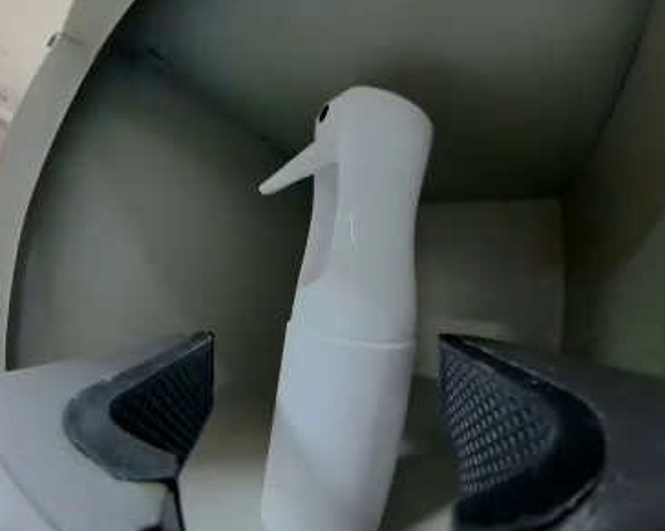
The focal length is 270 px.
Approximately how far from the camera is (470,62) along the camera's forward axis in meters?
0.102

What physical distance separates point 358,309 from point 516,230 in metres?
0.301

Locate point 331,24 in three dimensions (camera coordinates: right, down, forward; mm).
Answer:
(1, -101, 88)

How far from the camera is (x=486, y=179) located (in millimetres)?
249

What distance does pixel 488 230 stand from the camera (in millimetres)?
323

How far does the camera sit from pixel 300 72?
12.2 centimetres

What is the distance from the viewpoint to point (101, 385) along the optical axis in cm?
4.8

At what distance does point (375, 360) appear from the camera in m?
0.102

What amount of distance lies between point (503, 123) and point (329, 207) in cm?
14.1

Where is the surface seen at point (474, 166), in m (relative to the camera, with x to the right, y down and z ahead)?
(0.130, -0.084, 0.224)

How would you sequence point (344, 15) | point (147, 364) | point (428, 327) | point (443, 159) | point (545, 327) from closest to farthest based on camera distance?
point (147, 364) < point (344, 15) < point (443, 159) < point (545, 327) < point (428, 327)

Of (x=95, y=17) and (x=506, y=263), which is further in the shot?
(x=506, y=263)

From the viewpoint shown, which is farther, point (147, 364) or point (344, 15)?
point (344, 15)

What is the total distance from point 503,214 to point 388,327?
296mm

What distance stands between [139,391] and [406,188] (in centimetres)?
10.9

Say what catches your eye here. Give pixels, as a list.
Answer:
- white spray bottle (348, 325)

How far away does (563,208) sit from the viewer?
26.6 centimetres

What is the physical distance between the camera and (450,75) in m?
0.114
